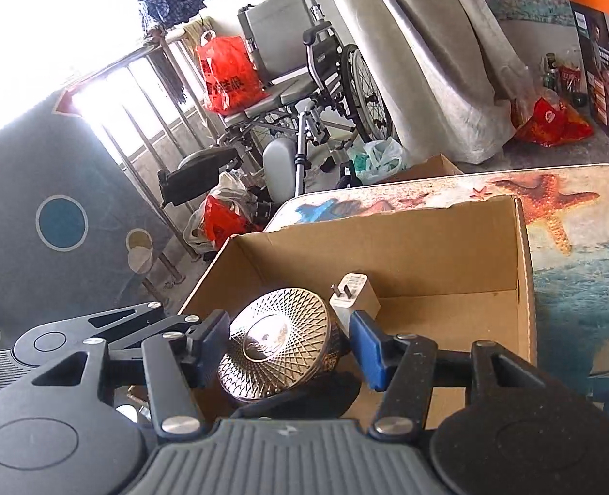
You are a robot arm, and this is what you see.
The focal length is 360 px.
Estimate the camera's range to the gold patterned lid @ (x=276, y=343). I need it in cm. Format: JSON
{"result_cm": 13.6}

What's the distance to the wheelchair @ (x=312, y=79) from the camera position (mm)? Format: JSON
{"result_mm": 1241}

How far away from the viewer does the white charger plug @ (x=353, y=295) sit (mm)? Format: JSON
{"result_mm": 365}

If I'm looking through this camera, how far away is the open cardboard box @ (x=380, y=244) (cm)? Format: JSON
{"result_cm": 35.4}

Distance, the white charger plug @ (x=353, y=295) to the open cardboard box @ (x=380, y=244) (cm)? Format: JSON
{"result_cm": 5.8}

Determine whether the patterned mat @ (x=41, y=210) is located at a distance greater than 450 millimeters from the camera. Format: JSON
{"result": true}

